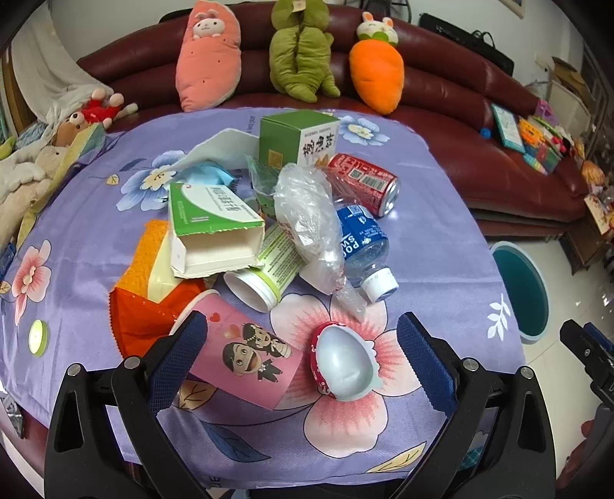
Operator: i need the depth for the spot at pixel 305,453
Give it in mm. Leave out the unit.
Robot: 141
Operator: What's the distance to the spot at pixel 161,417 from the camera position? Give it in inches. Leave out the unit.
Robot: 5.6
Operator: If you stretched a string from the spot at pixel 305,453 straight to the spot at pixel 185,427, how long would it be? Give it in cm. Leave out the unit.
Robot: 10.4
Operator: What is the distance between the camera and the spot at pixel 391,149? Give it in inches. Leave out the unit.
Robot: 16.5
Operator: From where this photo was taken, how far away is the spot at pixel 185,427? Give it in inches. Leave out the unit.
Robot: 5.6
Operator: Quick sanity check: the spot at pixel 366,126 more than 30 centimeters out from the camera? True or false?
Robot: True
